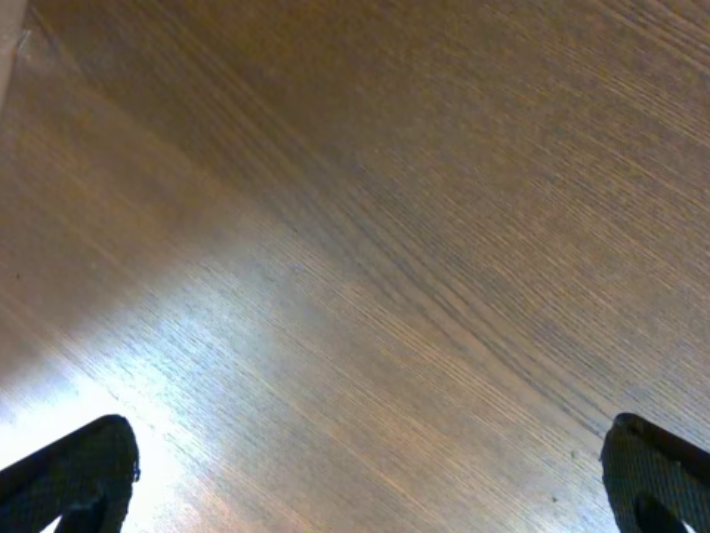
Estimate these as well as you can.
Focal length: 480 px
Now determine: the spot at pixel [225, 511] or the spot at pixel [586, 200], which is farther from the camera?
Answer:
the spot at pixel [225, 511]
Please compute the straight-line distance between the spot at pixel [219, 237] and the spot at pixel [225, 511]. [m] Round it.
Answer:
0.21 m
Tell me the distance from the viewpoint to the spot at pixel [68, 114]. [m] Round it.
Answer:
0.33 m
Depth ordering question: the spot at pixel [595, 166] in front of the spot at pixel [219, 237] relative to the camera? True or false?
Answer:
true
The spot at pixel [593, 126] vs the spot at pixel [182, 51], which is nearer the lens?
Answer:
the spot at pixel [593, 126]
